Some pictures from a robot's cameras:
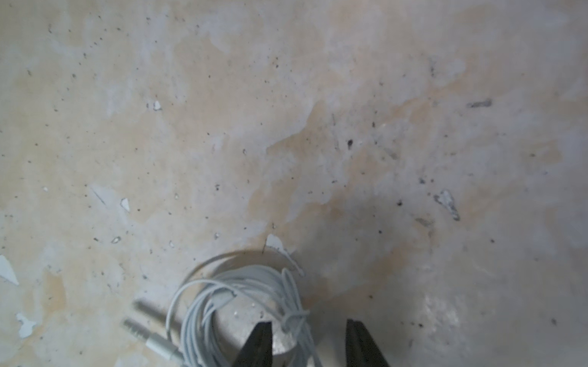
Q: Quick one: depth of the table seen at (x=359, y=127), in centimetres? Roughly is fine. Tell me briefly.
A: It's 10cm away.
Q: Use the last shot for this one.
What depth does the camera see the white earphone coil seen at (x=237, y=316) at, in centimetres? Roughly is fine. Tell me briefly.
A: That's 11cm.
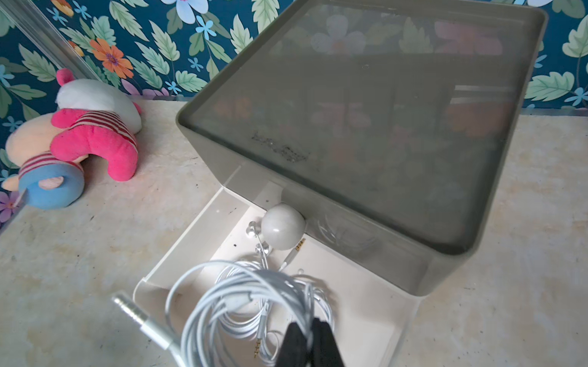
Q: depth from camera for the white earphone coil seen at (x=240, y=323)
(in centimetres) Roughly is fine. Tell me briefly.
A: I'd estimate 22cm.
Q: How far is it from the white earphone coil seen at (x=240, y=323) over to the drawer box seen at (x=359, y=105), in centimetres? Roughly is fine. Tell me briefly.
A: My estimate is 19cm.
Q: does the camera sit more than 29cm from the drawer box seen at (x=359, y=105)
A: no
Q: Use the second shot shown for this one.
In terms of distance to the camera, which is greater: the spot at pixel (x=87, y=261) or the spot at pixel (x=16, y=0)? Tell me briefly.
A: The spot at pixel (x=16, y=0) is further away.
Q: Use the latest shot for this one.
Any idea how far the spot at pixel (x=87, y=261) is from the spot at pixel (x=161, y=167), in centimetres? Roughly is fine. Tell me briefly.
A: I'd say 18cm.
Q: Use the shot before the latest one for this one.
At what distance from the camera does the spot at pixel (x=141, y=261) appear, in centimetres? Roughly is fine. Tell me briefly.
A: Around 12cm.
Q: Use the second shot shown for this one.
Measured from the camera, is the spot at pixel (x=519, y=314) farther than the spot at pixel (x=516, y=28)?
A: yes
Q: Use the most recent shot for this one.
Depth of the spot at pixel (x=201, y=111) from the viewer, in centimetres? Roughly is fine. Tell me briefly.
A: Maybe 19cm.
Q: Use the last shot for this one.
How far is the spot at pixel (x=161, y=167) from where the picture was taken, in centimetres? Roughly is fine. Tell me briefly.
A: I'd estimate 48cm.
